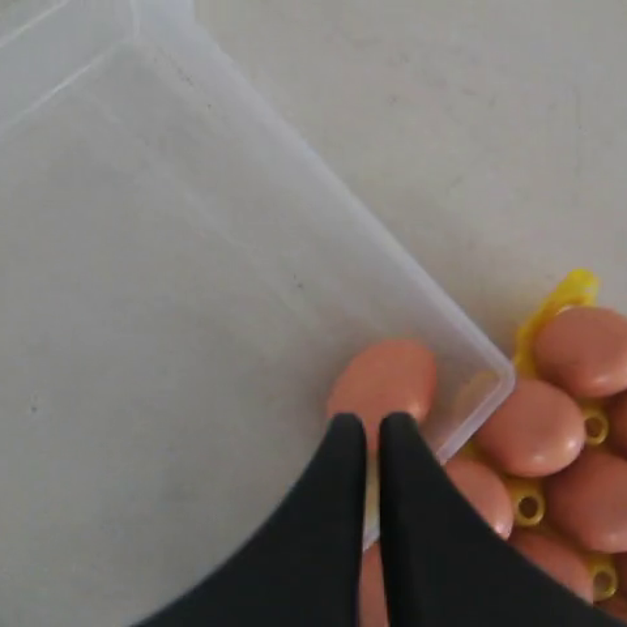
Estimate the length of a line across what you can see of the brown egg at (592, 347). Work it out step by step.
Real span ~ 4.0 cm
Edge pixels: (566, 390), (615, 312)
Span in the image = sqrt((615 - 566)**2 + (390 - 312)**2) = 92 px
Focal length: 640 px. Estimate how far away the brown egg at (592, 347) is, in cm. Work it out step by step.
Distance = focal length * real span / span in the image = 640 * 4.0 / 92 = 27.8 cm
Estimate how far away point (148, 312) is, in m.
0.30
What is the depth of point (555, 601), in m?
0.07
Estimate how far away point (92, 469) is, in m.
0.29
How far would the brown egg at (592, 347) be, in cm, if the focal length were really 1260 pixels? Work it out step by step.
Distance = focal length * real span / span in the image = 1260 * 4.0 / 92 = 54.8 cm
